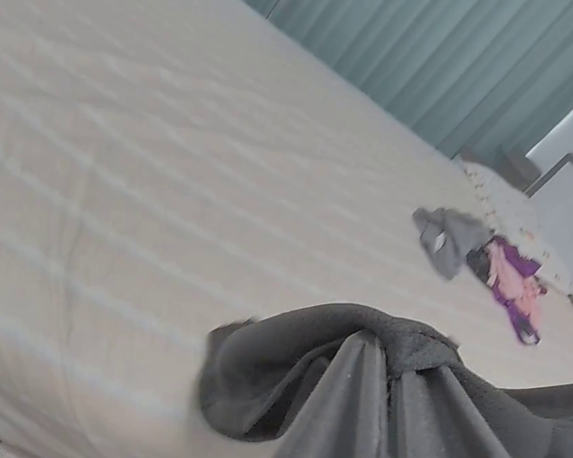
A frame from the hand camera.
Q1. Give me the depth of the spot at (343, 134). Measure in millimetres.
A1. 1032

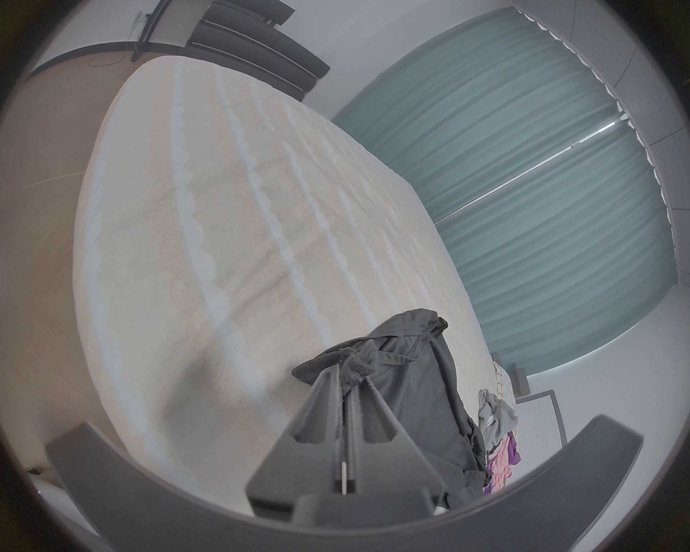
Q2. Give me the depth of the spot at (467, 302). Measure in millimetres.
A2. 982

